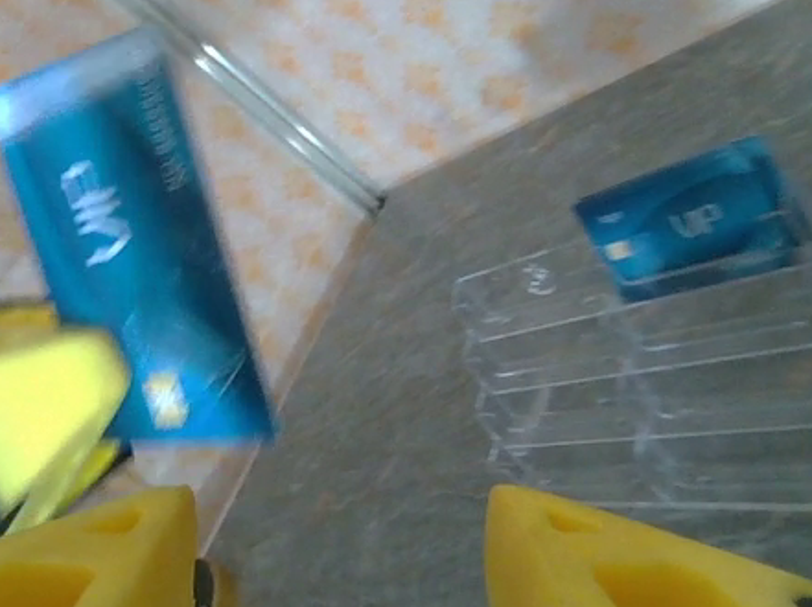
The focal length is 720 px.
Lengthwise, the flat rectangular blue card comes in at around 8.7 centimetres.
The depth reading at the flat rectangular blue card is 15.3 centimetres.
